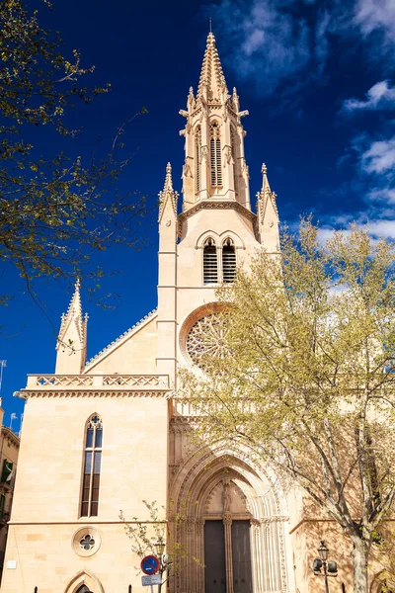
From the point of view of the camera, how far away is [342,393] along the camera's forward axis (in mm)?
14664

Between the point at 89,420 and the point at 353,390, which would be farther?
the point at 89,420

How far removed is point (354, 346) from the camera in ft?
48.0

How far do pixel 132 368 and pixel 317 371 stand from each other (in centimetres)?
1199

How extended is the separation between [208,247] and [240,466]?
11333 millimetres

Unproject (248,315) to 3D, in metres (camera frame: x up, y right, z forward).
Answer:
(-0.56, 1.47, 16.28)

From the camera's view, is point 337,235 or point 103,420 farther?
point 103,420

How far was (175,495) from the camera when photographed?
821 inches

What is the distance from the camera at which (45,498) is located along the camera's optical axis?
61.2ft

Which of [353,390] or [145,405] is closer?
[353,390]

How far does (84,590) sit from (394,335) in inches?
485

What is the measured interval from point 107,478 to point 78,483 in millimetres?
976

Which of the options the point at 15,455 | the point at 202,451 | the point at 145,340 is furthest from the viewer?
the point at 15,455

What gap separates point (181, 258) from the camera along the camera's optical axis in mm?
27672

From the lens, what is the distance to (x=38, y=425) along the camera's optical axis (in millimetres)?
19891

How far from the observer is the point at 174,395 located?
22422mm

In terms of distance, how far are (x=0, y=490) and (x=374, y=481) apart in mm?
19500

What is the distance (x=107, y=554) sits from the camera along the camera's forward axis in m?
17.9

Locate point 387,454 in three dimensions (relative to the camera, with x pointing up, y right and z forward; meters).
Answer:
(-4.46, 5.38, 15.93)

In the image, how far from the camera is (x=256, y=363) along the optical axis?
599 inches

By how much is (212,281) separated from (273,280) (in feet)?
33.4

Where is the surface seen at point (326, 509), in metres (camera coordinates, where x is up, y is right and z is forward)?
(-5.24, 3.17, 13.87)

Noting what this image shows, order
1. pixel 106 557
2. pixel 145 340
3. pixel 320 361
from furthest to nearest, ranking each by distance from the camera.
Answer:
pixel 145 340, pixel 106 557, pixel 320 361
